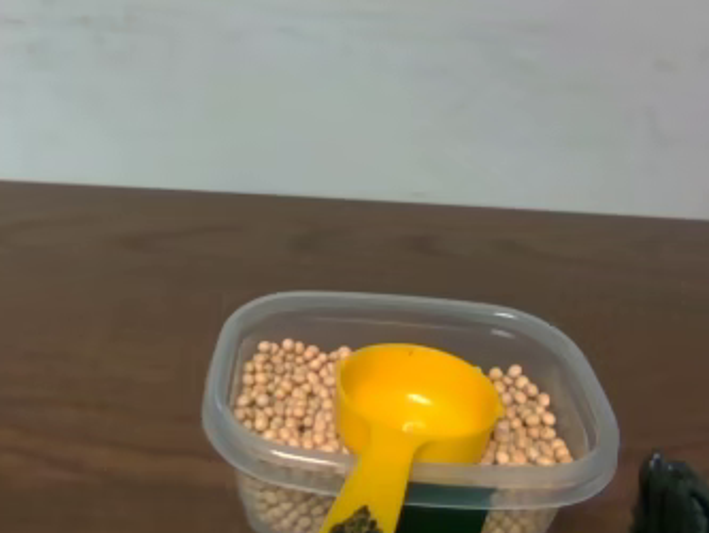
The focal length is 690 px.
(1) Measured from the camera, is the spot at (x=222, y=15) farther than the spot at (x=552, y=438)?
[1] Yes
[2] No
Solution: 1
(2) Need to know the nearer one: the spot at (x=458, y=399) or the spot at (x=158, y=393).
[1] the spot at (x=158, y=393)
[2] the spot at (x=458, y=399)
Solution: 2
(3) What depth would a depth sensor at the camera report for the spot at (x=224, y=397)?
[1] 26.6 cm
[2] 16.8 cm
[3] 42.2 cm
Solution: 1
